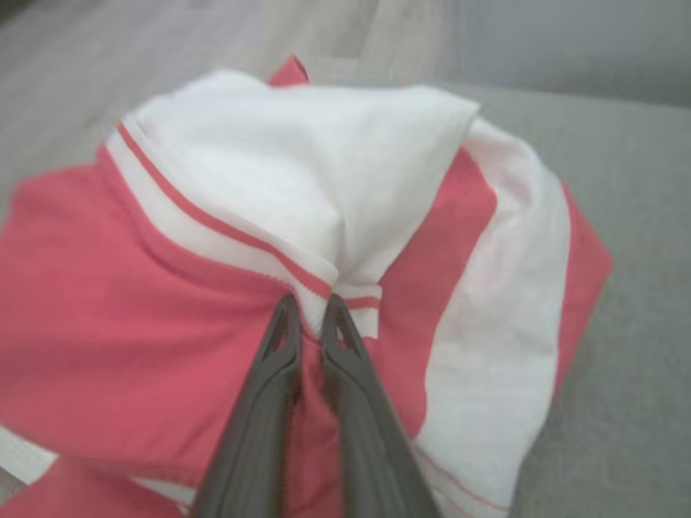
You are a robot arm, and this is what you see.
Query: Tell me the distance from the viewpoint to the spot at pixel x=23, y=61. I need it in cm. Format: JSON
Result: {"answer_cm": 115.9}
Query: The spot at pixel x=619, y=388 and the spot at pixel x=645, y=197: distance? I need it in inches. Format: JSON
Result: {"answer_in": 5.2}
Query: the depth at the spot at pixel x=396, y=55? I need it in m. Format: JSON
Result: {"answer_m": 1.129}
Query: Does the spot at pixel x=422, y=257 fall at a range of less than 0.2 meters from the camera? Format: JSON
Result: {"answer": true}
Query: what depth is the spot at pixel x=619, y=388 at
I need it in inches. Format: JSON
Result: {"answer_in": 5.8}
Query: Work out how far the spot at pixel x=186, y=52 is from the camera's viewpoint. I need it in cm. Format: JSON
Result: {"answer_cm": 115.4}
